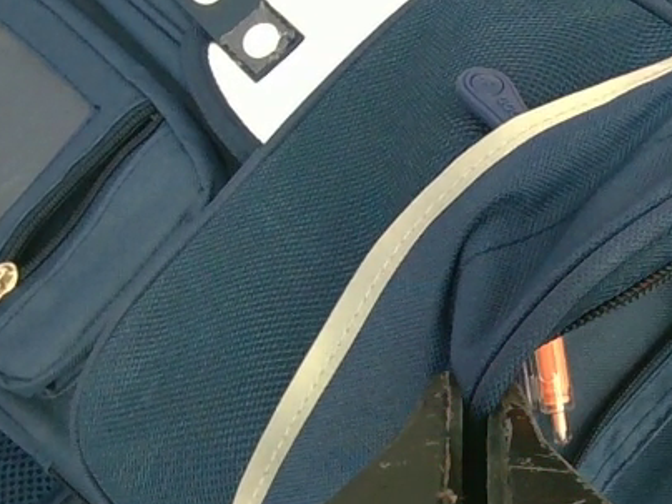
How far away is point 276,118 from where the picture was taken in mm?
268

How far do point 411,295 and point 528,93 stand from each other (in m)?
0.10

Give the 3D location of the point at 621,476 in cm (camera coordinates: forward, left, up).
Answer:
(22.1, -9.3, -7.4)

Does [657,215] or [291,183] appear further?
[291,183]

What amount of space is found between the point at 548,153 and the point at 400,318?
0.05m

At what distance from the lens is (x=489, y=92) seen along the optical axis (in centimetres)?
21.9

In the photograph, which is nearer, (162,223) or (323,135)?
(323,135)

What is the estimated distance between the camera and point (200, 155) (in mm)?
291

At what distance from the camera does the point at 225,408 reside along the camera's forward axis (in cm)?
21.8

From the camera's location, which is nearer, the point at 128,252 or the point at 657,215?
the point at 657,215

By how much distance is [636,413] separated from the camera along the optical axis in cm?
21.7

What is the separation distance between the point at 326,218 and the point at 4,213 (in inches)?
6.11

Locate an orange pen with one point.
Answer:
(553, 386)

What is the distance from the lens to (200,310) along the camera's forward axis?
228 mm

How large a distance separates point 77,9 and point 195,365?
0.574 ft

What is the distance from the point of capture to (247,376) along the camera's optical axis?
219 mm

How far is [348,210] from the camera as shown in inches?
8.88

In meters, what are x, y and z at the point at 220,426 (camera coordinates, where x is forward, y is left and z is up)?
(0.218, 0.033, -0.051)
